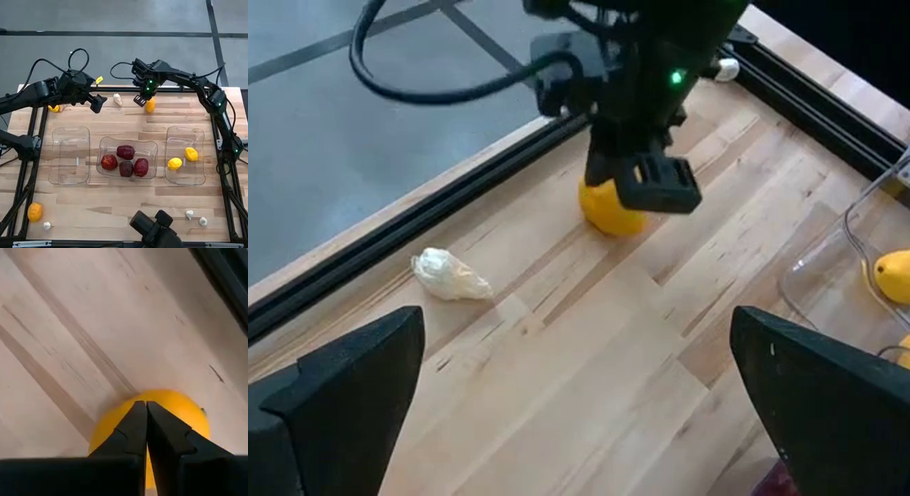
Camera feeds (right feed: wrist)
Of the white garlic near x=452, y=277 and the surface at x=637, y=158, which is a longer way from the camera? the white garlic near x=452, y=277
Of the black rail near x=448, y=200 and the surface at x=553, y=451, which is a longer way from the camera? the black rail near x=448, y=200
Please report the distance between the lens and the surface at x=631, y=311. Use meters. 0.412 m
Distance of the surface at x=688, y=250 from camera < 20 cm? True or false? false
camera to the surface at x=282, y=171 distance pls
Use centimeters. 136.0 cm
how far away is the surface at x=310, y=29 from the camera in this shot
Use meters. 1.689 m
